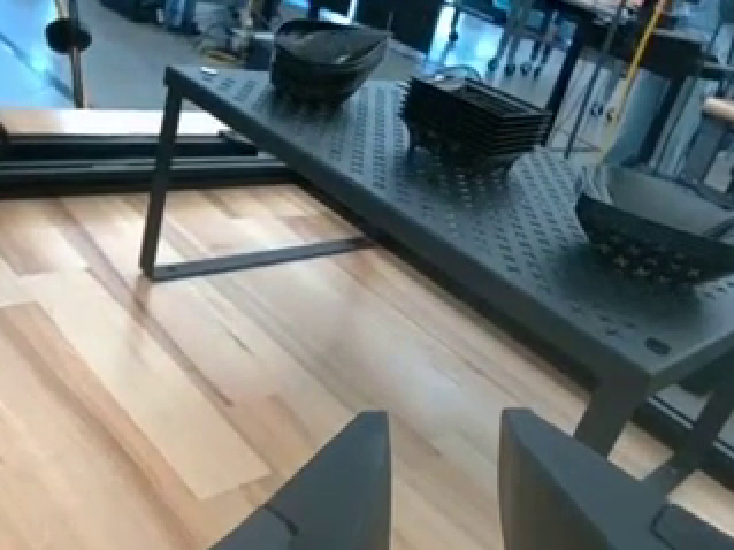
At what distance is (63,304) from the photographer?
437 millimetres

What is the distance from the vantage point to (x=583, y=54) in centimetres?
307.5

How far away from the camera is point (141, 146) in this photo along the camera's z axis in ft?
2.129

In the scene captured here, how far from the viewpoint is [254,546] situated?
6.4 cm

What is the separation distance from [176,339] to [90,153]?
0.804 ft

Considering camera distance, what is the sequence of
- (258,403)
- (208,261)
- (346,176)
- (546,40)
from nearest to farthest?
(346,176), (258,403), (208,261), (546,40)

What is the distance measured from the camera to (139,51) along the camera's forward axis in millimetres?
3859

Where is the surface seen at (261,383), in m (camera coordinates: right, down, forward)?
(-0.060, 0.062, 0.423)

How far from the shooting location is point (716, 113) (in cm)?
247.8

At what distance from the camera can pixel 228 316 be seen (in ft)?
1.562

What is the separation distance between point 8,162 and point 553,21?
116.91 inches

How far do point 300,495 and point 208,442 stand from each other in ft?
1.003

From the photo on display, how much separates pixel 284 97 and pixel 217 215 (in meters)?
0.194

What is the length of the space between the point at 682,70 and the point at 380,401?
2.556 m

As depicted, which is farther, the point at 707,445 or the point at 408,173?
the point at 707,445

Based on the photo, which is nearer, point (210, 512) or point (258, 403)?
point (210, 512)

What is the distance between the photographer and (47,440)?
0.339 m

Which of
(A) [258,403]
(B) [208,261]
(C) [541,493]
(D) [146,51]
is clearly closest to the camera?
(C) [541,493]

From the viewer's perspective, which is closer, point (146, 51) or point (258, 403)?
point (258, 403)

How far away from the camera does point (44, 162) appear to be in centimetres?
56.8

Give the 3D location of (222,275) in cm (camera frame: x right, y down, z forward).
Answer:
(-10.0, 0.1, 51.9)

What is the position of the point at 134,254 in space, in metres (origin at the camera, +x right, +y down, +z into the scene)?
(-0.158, -0.014, 0.513)

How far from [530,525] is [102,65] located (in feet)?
12.142
